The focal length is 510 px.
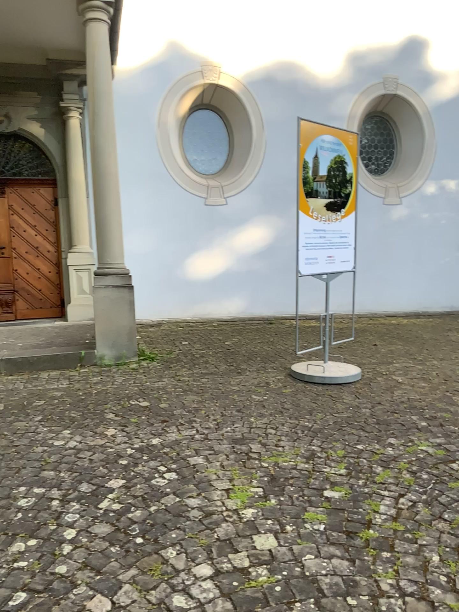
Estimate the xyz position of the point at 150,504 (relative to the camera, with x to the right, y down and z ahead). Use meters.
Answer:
(-0.37, 0.97, 2.39)

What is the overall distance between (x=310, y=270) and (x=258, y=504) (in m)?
2.64

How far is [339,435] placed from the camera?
3.26m

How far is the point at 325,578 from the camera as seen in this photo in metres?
1.89

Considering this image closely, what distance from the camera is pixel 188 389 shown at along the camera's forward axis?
420cm

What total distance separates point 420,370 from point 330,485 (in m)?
2.51

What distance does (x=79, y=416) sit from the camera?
11.8 ft

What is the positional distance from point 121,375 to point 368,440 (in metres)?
2.38

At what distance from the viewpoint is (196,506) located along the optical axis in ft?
7.81

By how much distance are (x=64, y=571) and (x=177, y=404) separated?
1941 millimetres

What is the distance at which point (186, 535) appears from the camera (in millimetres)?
2156

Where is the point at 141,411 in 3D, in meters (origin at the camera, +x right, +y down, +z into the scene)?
(-0.64, 0.81, 3.68)

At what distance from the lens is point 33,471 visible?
2730 millimetres

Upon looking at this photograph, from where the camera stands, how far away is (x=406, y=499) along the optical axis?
8.02ft

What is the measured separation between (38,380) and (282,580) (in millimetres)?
3334

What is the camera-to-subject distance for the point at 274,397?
402 centimetres

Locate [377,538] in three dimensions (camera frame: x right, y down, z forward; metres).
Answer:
(0.63, 1.01, 2.15)
